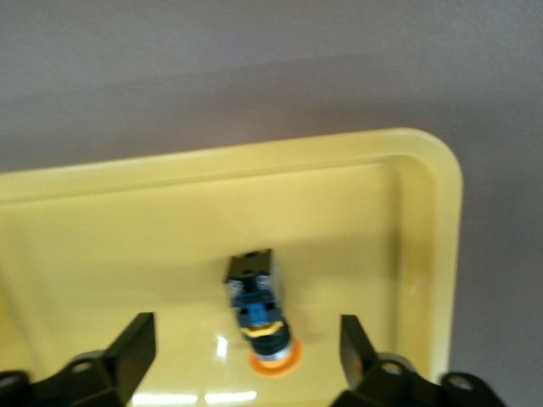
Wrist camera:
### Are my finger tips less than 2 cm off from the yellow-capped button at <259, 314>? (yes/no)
no

